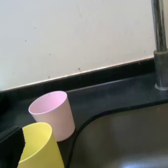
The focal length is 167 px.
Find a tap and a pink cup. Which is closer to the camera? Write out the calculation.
Tap: pixel (161, 39), depth ≈ 39.0 cm
Pink cup: pixel (51, 112), depth ≈ 31.2 cm
Depths: 31.2 < 39.0
Closer to the camera: pink cup
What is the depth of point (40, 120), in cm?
31.9
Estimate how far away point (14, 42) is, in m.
0.490
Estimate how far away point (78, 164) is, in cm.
31.6
